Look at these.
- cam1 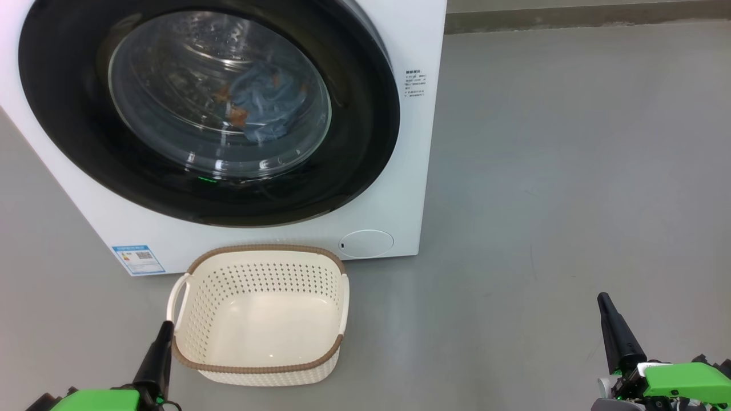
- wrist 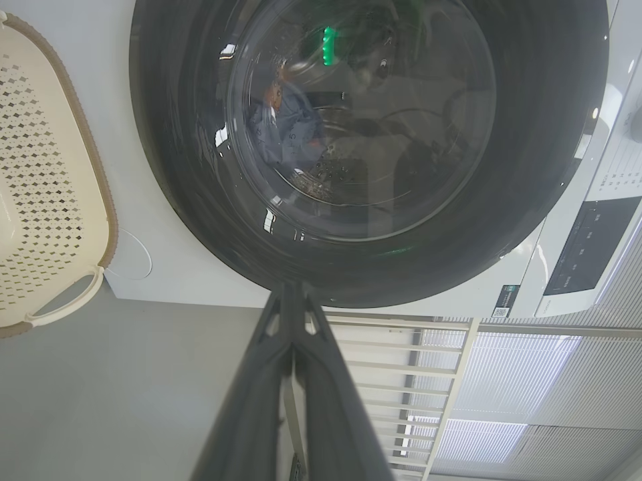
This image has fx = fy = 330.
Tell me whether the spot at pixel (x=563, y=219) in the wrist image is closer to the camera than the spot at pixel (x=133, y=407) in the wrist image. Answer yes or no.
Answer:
yes
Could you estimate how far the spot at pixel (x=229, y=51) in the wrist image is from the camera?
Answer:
Depth: 13.2 in.
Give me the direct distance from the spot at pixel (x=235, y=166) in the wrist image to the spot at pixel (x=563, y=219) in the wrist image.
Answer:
Around 15.8 in.
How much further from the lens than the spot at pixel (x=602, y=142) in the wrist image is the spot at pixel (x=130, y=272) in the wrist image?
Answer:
Looks like 6.7 in.
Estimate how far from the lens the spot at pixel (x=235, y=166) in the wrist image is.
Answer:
15.6 in or so.
